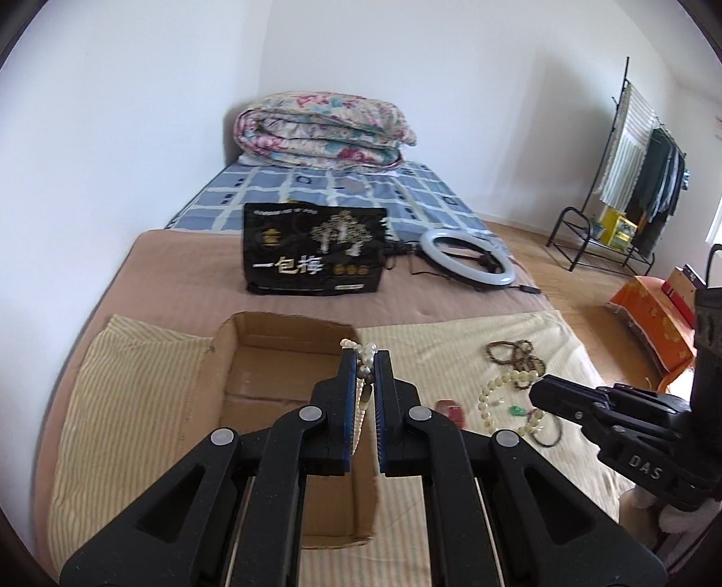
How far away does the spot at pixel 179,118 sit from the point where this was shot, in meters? Roughly 0.529 meters from the viewpoint.
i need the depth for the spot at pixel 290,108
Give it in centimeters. 87.8 centimeters from the camera.
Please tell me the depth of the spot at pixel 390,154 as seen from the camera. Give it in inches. Maybe 43.2 inches.
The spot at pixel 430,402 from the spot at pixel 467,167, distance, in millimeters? 1685 millimeters
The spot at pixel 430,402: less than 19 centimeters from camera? No
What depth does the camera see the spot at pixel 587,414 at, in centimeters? 11.1 centimeters.
